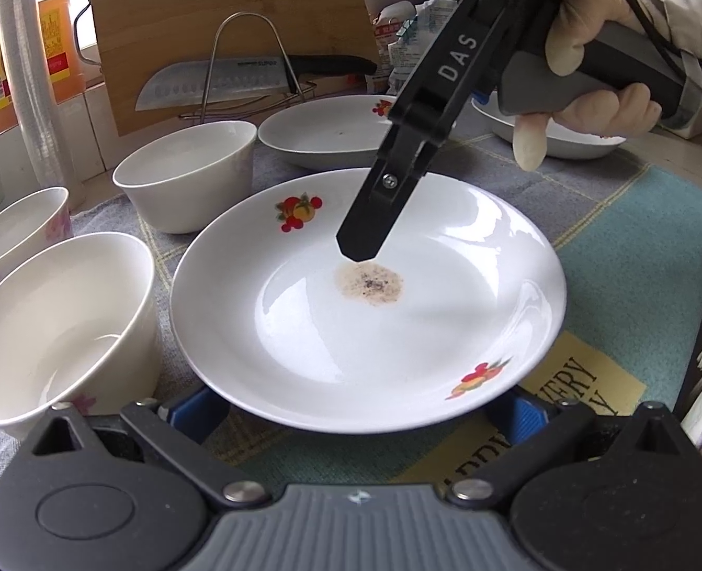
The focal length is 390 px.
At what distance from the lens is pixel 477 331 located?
0.158 m

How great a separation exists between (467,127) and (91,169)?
1.490 ft

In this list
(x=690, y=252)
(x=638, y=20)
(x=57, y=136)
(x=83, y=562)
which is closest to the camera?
(x=83, y=562)

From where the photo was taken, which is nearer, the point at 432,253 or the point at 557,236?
the point at 432,253

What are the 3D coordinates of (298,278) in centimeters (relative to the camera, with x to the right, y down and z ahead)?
(-2.7, -0.3, 19.9)

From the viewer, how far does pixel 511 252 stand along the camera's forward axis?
17.4 centimetres

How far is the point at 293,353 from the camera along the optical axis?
160 millimetres

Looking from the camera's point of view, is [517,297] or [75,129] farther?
[75,129]

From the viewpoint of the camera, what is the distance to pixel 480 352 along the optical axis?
0.147 m

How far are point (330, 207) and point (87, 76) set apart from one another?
1.466ft

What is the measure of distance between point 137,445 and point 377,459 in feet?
0.277

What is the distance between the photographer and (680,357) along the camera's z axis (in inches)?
5.73

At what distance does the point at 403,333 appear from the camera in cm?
16.7

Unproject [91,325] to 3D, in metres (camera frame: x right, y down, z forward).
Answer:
(-0.136, 0.021, 0.171)

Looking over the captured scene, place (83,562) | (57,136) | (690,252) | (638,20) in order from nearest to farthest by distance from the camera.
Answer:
(83,562), (638,20), (690,252), (57,136)

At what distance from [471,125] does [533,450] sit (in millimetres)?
411

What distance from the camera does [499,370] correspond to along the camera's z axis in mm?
125

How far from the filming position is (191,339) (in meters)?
0.137

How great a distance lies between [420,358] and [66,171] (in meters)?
0.389

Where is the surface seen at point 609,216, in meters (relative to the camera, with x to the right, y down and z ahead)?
(0.200, -0.054, 0.250)

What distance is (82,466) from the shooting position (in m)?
0.056

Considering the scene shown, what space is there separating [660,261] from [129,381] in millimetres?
309

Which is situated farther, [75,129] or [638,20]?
[75,129]
